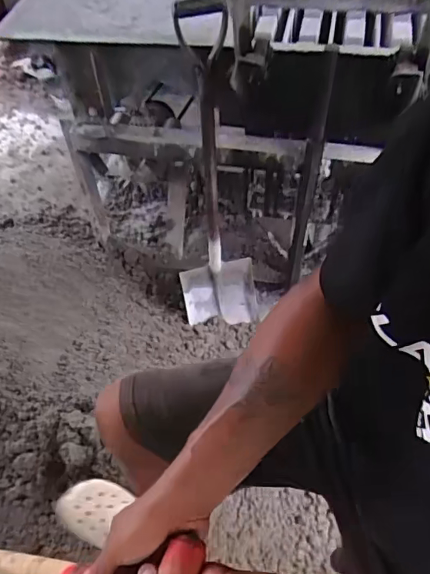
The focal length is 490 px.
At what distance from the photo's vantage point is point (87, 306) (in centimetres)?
146.8

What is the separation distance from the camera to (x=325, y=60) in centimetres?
112.1

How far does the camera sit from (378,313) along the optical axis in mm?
312

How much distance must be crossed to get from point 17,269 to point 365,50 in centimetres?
106.7

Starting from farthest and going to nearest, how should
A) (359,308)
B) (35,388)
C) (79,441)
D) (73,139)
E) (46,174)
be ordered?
(46,174)
(73,139)
(35,388)
(79,441)
(359,308)

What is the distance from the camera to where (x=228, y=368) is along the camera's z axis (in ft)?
1.84

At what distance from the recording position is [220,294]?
1.58 meters

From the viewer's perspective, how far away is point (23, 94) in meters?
2.47

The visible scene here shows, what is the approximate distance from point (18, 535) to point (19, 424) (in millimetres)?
224

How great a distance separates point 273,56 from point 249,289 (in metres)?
0.74

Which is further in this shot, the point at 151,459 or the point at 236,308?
the point at 236,308

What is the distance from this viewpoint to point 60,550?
939 mm

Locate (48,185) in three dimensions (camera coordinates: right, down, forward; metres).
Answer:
(-0.710, -0.432, 2.126)

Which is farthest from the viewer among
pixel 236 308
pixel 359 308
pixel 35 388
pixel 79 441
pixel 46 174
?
pixel 46 174

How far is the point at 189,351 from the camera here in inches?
56.78

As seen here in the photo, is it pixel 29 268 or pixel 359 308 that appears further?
pixel 29 268

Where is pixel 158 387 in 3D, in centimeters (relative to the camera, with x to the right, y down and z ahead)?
(-6.3, 11.1, 53.7)

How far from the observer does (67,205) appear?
204.8 centimetres

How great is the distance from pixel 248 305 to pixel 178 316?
234 mm

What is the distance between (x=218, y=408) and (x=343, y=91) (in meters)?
0.94

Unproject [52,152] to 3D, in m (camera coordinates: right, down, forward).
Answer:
(-0.731, -0.601, 2.251)

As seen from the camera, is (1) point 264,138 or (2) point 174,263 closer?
(1) point 264,138

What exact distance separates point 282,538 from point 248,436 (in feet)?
2.80
